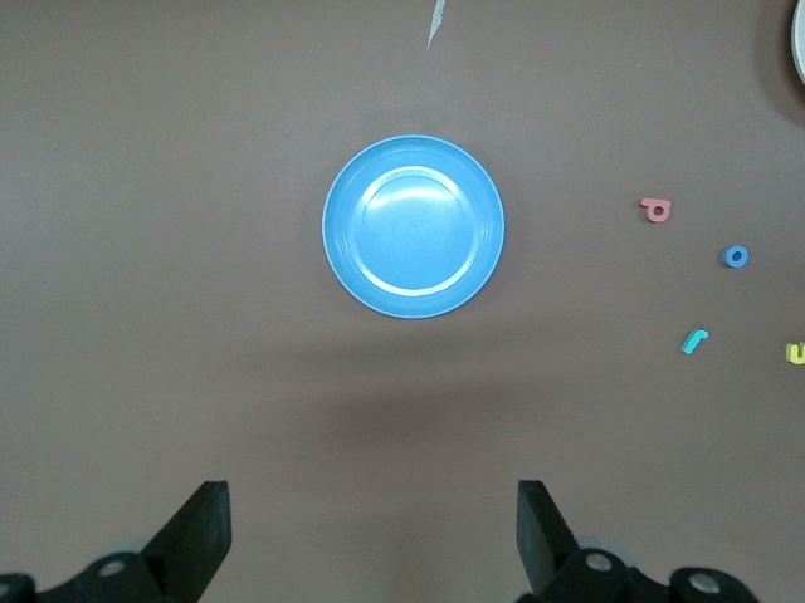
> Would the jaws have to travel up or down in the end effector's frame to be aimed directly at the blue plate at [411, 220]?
You'd move up.
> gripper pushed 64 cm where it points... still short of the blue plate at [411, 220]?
no
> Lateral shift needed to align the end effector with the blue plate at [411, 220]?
Maybe 1.6 cm right.
